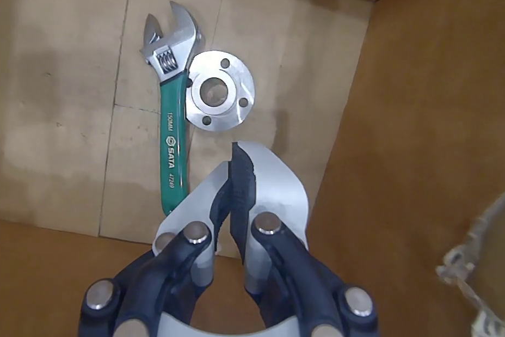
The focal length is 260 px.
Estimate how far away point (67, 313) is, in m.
0.149
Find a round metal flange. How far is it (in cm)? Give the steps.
Position in the image: (209, 82)
Edges: (215, 131), (226, 52)
Apparent size = √((226 - 215)² + (131 - 52)²) = 80 px
Physical size ≈ 5.5 cm
Distance = focal length · physical size / apparent size = 260 · 5.5 / 80 = 17.9 cm
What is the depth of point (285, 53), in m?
0.190
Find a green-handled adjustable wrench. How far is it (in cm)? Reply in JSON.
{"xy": [171, 54], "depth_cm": 17.1}
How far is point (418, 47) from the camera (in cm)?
13.5
